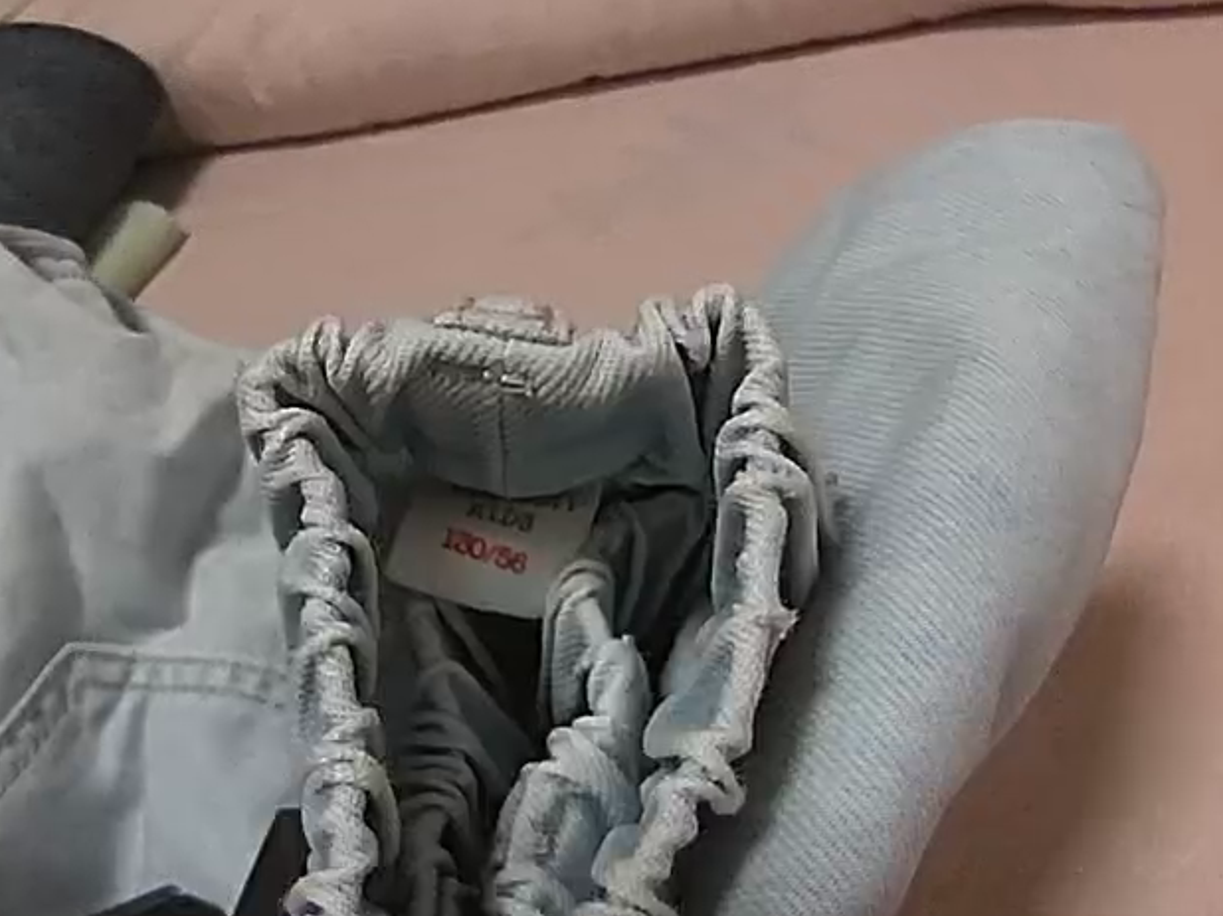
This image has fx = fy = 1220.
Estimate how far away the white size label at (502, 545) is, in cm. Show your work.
Physical size ≈ 1.6 cm
Opposite edges: (397, 531), (575, 556)
Apparent size = sqrt((575 - 397)^2 + (556 - 531)^2) = 180 px
Depth = focal length * physical size / apparent size = 1220 * 1.6 / 180 = 10.8 cm
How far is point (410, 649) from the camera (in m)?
0.108
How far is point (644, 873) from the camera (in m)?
0.086
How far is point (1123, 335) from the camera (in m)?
0.105
